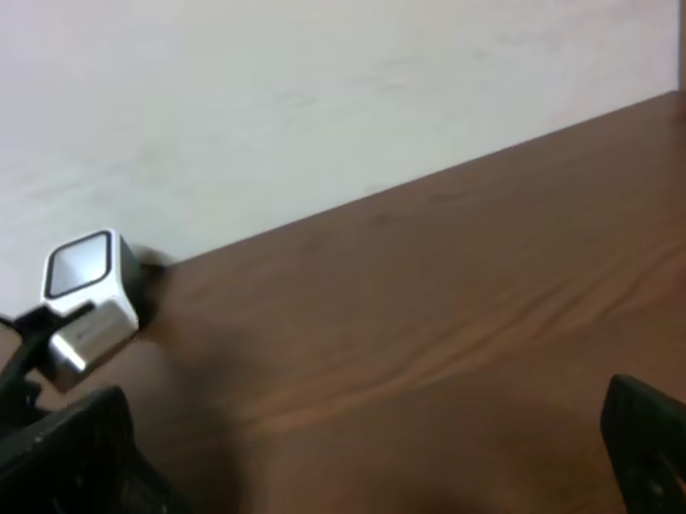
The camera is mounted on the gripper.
Now determine: the point at (619, 316) or the point at (100, 119), which is farther from the camera? -> point at (100, 119)
Now determine: the point at (270, 260) or the point at (612, 420), which is farther from the camera? -> point at (270, 260)
what is distance of the point at (446, 49) to the camera
In centimetres, please. Just the number. -> 53.5
Quick one: depth of the point at (366, 24), in centimetres? Just the number. -> 51.3
Camera distance of the point at (165, 102), in centimetres? Just the number. -> 52.5
What's the spatial distance between the point at (619, 316) and the point at (366, 24), in centimetres? Just the number. -> 39.7
